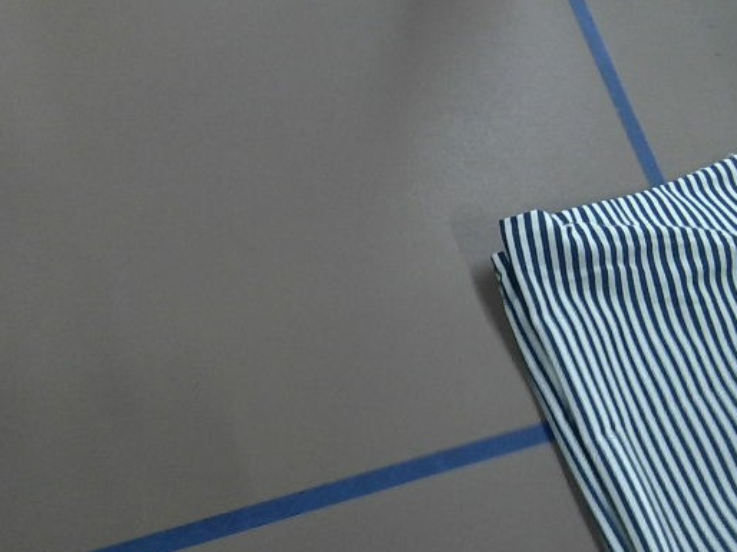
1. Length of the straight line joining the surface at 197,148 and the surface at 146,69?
A string stretched from the surface at 197,148 to the surface at 146,69 would measure 2.2 inches.
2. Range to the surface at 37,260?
In this image, the depth of the surface at 37,260 is roughly 12.9 inches.
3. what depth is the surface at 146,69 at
The z-distance from the camera to the surface at 146,69 is 14.6 inches.
